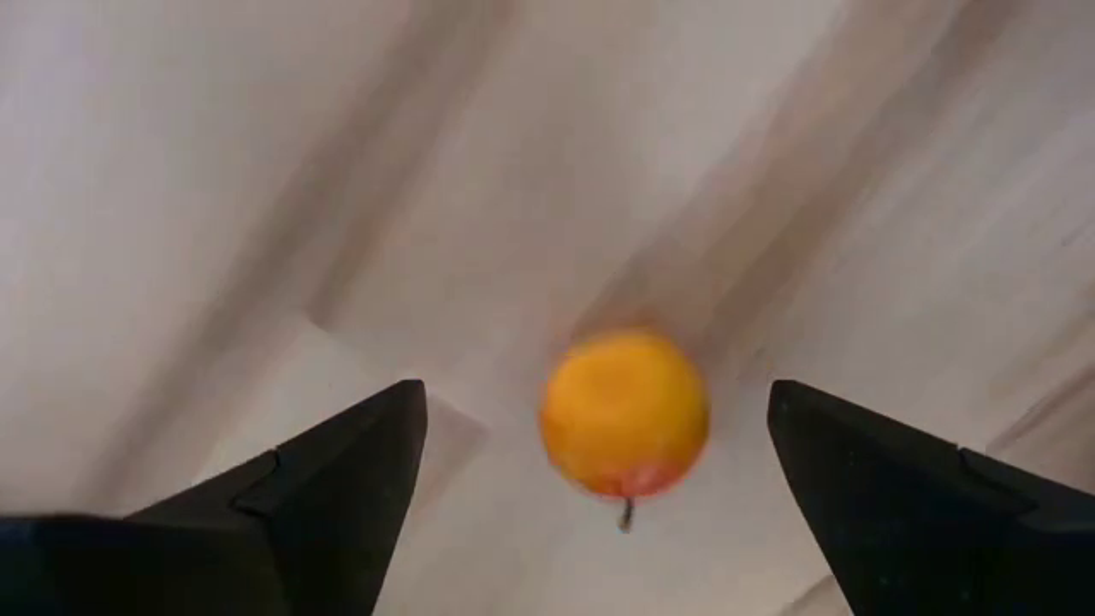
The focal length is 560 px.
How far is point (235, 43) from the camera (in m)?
0.092
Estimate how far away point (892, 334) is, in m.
0.114
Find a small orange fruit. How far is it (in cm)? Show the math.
Position in the image: (625, 411)
Opposite edges: (564, 355), (685, 476)
Size in pixels = sqrt((685 - 564)^2 + (476 - 355)^2) = 171 px
Physical size: about 3.0 cm
Depth = focal length * physical size / size in pixels = 560 * 3.0 / 171 = 9.8 cm
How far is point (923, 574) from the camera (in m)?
0.069
